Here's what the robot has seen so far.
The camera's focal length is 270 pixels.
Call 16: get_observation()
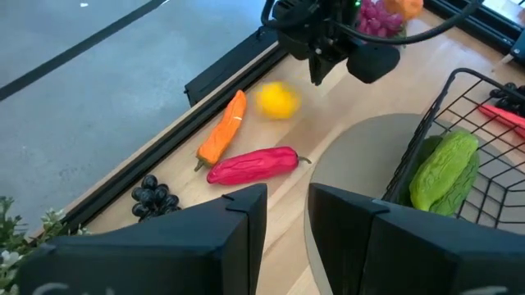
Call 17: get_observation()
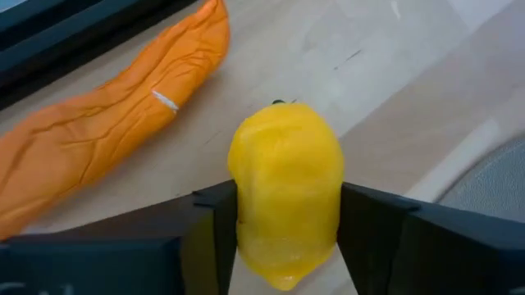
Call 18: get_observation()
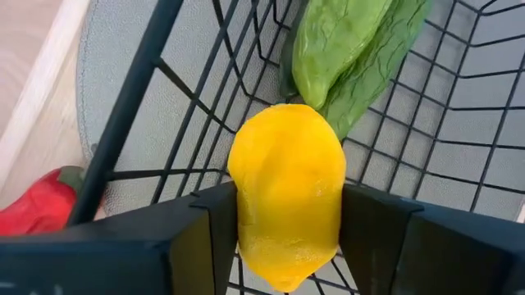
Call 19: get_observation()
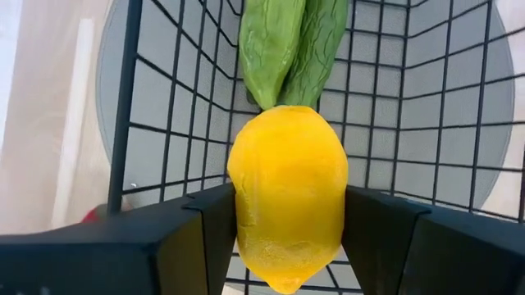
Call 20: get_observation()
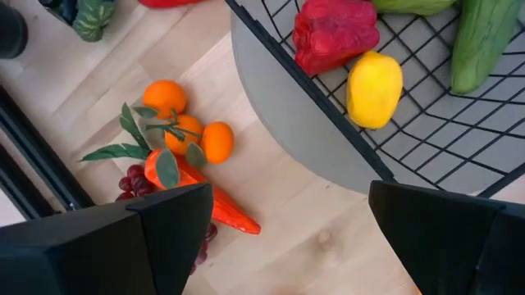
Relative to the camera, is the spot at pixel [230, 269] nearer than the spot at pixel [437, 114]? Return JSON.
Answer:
{"value": false}
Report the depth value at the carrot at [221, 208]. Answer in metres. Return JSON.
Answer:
{"value_m": 0.287}
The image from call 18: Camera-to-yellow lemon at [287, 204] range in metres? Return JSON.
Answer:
{"value_m": 0.090}
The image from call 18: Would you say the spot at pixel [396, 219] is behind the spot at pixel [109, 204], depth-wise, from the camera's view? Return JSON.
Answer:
{"value": false}
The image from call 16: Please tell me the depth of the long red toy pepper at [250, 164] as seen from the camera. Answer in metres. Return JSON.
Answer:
{"value_m": 0.357}
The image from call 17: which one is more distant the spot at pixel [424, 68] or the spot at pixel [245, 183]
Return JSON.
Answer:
{"value": "spot at pixel [424, 68]"}
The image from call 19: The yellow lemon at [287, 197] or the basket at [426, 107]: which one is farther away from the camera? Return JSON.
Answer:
{"value": "basket"}
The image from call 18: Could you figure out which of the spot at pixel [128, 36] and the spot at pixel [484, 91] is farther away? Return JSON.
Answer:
{"value": "spot at pixel [484, 91]"}
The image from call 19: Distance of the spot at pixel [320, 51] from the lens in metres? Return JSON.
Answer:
{"value_m": 0.198}
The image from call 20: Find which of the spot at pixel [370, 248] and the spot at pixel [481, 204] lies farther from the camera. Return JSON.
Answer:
{"value": "spot at pixel [370, 248]"}
